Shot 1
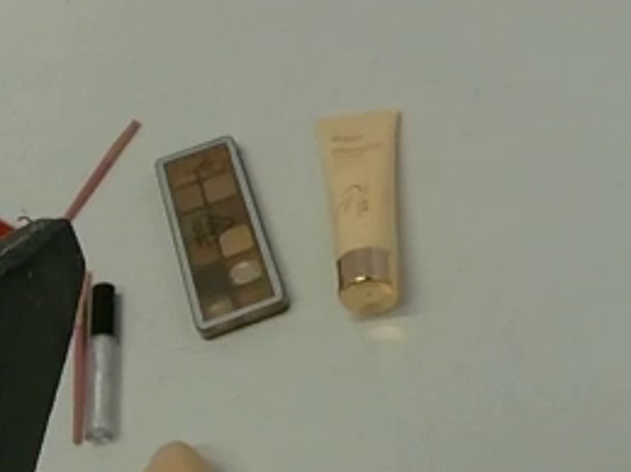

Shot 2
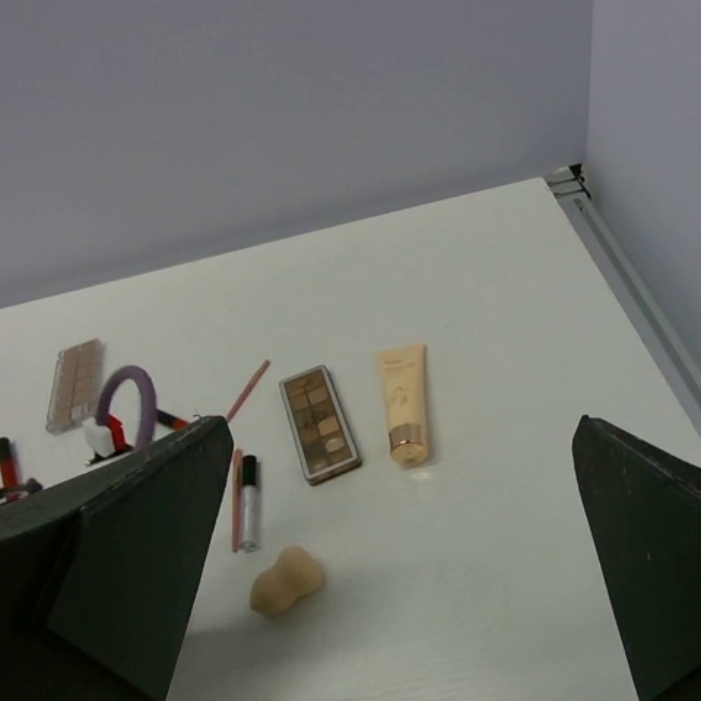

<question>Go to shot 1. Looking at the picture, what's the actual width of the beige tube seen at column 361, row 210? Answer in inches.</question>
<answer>1.5 inches.</answer>
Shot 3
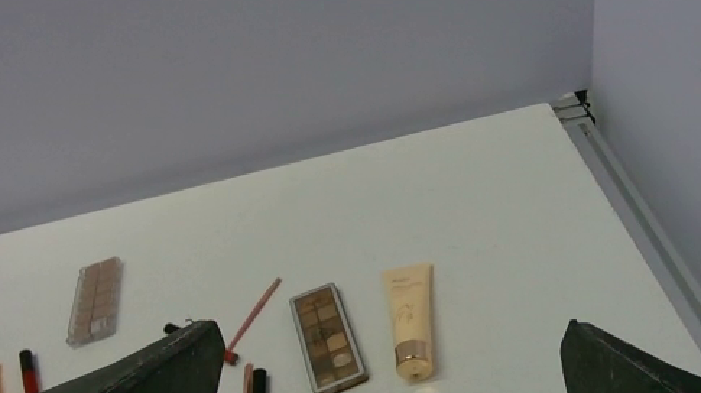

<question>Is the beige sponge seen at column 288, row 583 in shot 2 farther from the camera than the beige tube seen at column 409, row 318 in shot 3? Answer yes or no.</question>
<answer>No.</answer>
